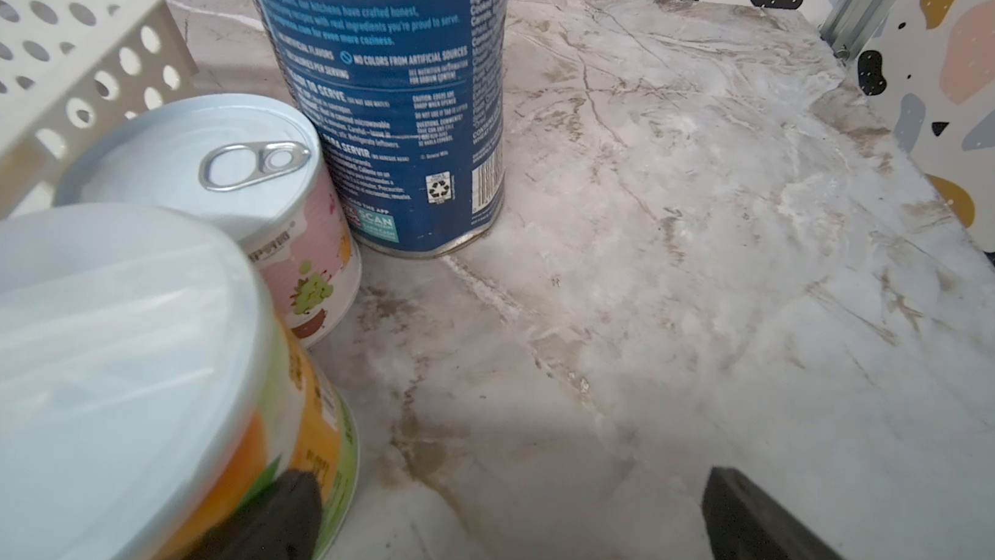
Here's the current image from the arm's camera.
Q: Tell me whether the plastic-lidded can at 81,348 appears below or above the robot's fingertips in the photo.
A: Above
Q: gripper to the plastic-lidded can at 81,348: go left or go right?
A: Left
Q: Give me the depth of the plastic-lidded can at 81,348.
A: 71 mm
